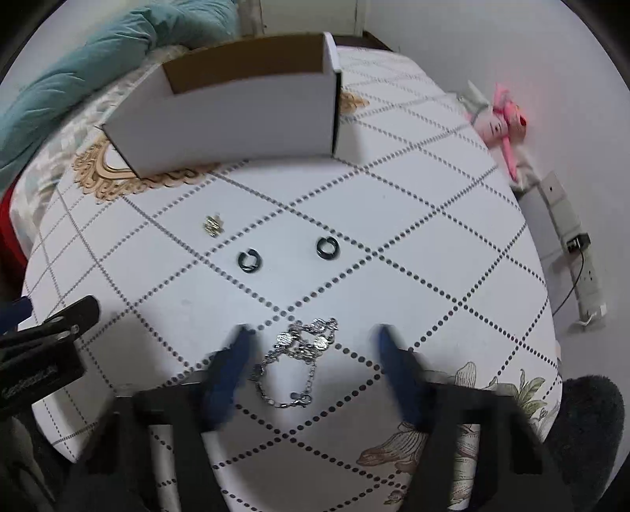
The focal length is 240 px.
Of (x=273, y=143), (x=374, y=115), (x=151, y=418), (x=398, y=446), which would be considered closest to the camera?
(x=151, y=418)

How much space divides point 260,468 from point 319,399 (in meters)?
0.055

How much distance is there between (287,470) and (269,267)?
11.8 centimetres

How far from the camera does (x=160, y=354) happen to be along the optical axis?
11.8 centimetres

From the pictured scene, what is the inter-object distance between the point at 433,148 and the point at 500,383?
0.634ft

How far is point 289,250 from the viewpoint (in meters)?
0.142

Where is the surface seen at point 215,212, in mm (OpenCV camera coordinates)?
(-66, -37, 153)

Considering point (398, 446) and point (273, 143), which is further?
point (273, 143)

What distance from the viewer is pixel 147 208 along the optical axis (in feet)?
0.513

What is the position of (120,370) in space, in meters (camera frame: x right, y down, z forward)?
(-0.128, 0.069, 0.112)

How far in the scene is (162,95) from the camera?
168 mm

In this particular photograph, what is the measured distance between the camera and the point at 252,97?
0.118 metres

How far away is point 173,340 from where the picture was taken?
12.2cm

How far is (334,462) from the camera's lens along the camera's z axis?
0.098 metres

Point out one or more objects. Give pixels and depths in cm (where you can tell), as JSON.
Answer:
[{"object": "white cardboard box", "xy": [236, 118], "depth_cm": 13.2}, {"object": "small gold earring", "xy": [214, 225], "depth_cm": 14.8}, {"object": "silver chain bracelet", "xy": [297, 357]}, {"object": "power strip", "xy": [567, 229]}, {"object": "pink plush toy", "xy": [504, 122]}]

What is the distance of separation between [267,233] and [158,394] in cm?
10.8

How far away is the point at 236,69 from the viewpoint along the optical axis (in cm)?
17.7

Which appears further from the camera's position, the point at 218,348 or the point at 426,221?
the point at 426,221
